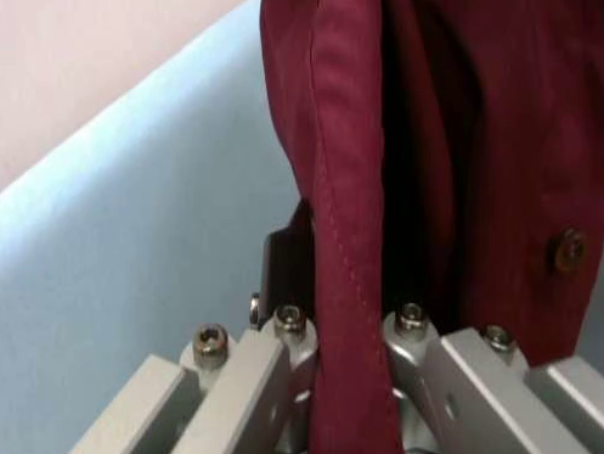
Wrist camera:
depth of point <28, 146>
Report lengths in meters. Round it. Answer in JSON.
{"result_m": 0.53}
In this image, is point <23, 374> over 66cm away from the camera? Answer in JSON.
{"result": false}
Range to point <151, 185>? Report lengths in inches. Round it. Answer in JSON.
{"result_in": 22}
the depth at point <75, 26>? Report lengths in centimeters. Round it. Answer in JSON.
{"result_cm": 55}
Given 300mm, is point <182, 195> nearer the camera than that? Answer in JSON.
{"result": false}
